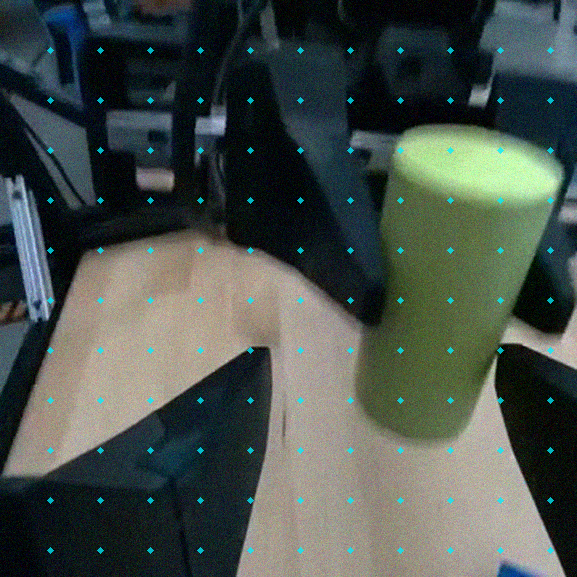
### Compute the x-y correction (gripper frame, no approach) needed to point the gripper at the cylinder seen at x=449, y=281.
Right: 1.2 centimetres / up: 2.3 centimetres.

